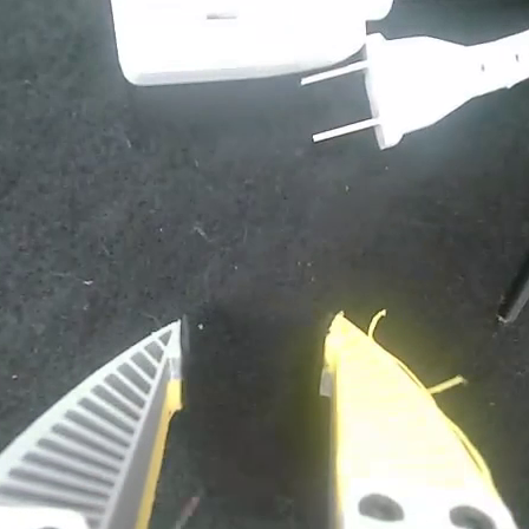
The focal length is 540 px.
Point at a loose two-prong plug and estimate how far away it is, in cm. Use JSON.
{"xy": [445, 69], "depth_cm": 11.2}
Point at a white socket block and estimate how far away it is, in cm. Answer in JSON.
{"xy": [233, 28], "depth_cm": 10.1}
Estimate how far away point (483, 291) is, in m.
0.14
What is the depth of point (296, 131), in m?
0.12
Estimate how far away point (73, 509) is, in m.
0.07
